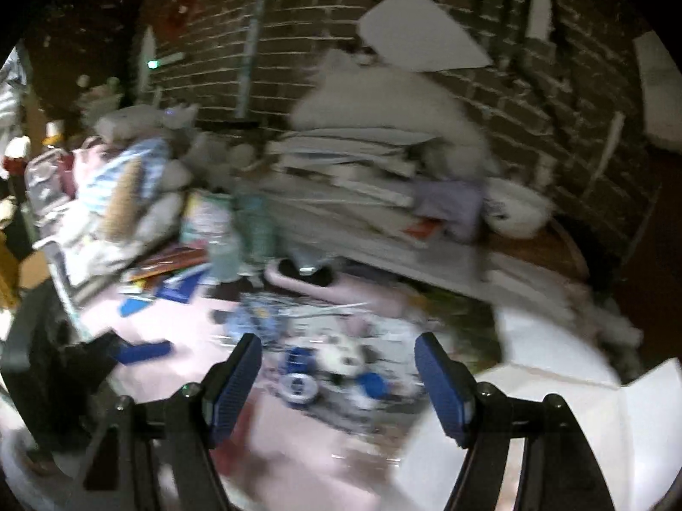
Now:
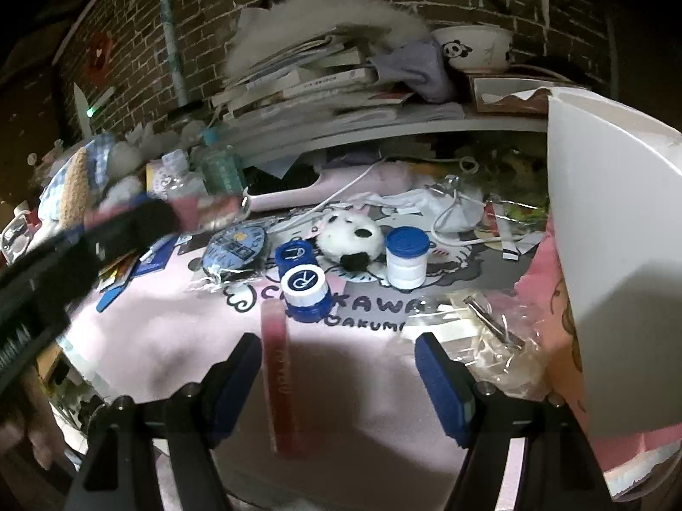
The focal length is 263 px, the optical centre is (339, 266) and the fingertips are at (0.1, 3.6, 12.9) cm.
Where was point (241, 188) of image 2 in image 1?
[272, 256]
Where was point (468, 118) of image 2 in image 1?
[470, 282]
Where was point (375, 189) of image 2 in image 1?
[374, 309]
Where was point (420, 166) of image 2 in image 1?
[418, 296]
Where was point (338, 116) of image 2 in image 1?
[370, 234]
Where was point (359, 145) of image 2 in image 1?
[376, 267]
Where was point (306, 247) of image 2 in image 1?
[308, 358]
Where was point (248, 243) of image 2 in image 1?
[266, 325]
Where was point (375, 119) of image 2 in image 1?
[397, 255]
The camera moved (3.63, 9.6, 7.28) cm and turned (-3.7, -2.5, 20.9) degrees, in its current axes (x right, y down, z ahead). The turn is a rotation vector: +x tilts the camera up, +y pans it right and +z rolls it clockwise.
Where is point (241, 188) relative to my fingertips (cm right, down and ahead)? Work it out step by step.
In image 1: (272, 256)
Lens distortion: too large to triangulate
Estimated depth ≈ 31.7 cm
Right of the camera ≈ -12.8 cm
Down from the camera ≈ -10.2 cm
Offset = (right, down, depth) - fingertips = (-12.8, -10.2, 31.7) - (0.1, 3.6, 12.9) = (-12.9, -13.8, 18.8) cm
Would the fingertips close on that exact spot? no
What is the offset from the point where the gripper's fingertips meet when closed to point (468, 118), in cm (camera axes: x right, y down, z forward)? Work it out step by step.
In image 1: (470, 282)
Lens distortion: too large to triangulate
Estimated depth ≈ 22.0 cm
Right of the camera ≈ 13.6 cm
Down from the camera ≈ -15.7 cm
Offset = (right, down, depth) - fingertips = (13.6, -15.7, 22.0) - (0.1, 3.6, 12.9) = (13.5, -19.3, 9.1) cm
Would the fingertips close on that exact spot? no
